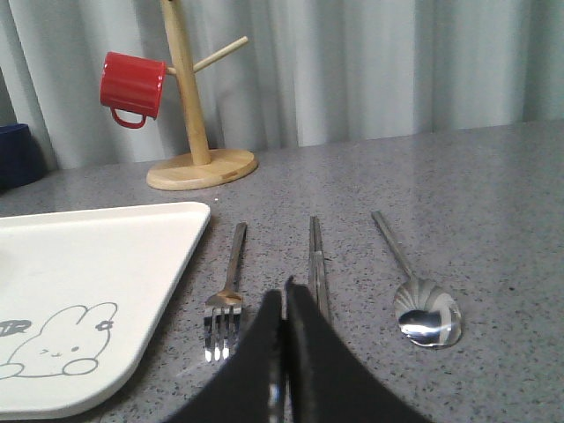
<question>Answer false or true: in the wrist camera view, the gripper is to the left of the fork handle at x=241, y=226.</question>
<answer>False.</answer>
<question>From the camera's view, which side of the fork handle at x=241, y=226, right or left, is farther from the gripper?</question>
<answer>Left.</answer>
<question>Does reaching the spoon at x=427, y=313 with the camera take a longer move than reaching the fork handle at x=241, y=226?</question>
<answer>No.</answer>
